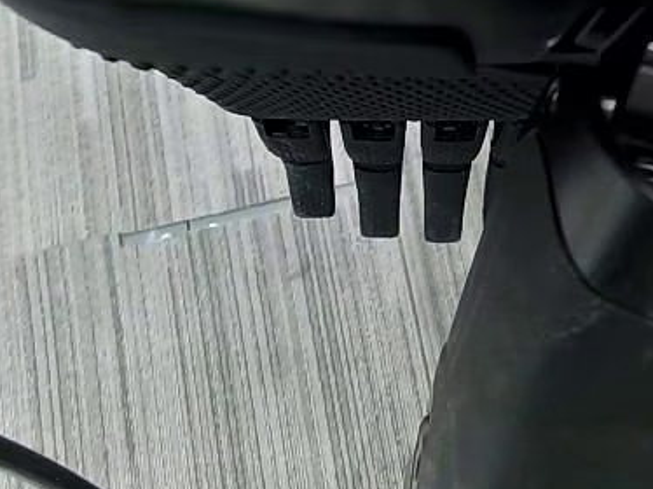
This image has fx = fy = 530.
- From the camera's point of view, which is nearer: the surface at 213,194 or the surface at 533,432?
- the surface at 533,432
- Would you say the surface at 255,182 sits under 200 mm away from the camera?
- nope
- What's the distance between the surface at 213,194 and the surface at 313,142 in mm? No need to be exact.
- 436 mm
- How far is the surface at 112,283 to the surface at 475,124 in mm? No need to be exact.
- 531 mm
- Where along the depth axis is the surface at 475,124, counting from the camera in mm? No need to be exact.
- 101 mm
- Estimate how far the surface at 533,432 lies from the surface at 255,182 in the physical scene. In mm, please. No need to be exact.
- 494 mm
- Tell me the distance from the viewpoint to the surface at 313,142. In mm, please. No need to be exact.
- 132 mm
